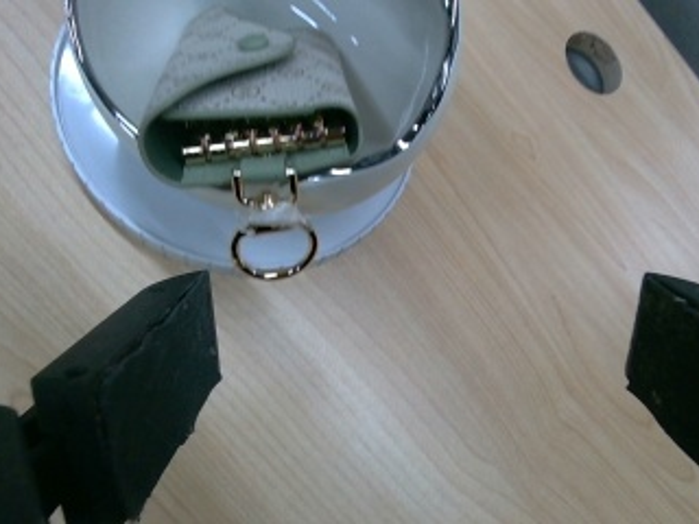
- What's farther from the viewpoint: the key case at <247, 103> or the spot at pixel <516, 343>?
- The spot at pixel <516, 343> is more distant.
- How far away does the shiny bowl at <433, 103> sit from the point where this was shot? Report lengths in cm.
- Looks like 15.3 cm.
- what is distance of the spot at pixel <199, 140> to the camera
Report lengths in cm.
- 14.5 cm or so.
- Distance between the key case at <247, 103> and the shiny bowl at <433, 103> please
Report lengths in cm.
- Best guess: 5.9 cm.
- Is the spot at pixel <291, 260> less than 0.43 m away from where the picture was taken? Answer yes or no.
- yes
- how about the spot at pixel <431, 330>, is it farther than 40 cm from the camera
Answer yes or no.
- no
